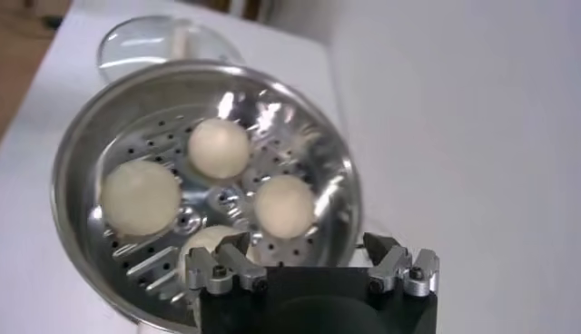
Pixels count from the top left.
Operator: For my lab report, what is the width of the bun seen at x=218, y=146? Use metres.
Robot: 0.073
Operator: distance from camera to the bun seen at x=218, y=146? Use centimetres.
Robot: 34.7
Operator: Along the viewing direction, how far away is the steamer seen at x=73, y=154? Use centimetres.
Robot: 26.8
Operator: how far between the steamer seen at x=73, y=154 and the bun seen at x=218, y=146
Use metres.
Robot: 0.138
